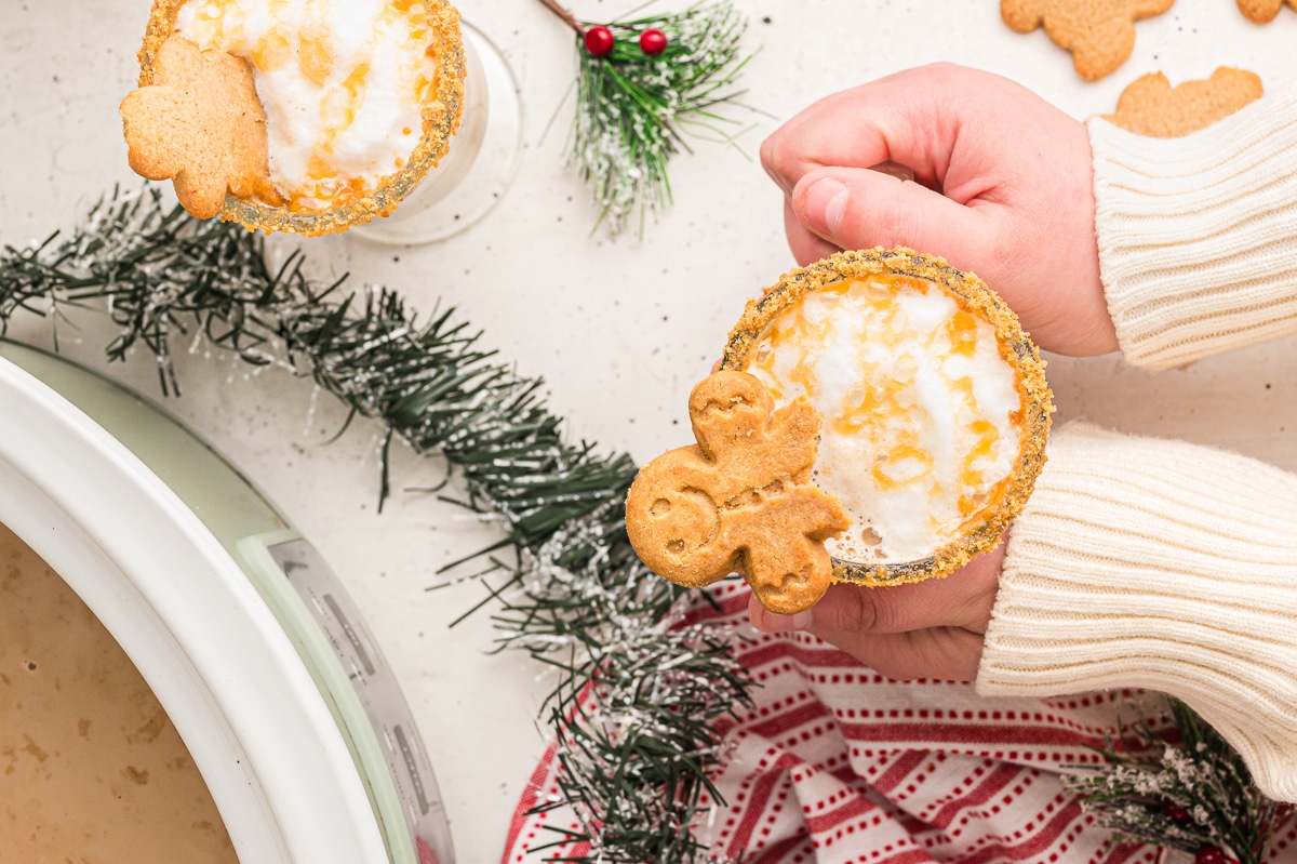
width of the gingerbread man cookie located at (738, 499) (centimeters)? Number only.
5.8
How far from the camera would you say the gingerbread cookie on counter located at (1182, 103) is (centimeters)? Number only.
47.6
